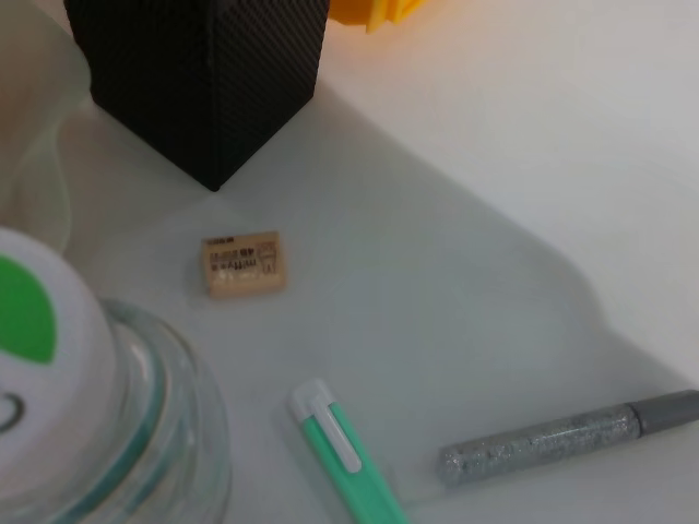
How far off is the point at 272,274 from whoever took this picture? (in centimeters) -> about 26.5 centimeters
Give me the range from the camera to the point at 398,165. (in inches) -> about 12.2 inches
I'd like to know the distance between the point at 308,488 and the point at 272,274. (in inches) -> about 3.2 inches
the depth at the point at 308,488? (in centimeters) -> about 24.6 centimeters
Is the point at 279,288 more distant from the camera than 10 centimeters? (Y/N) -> Y
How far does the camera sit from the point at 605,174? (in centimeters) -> about 32.5 centimeters
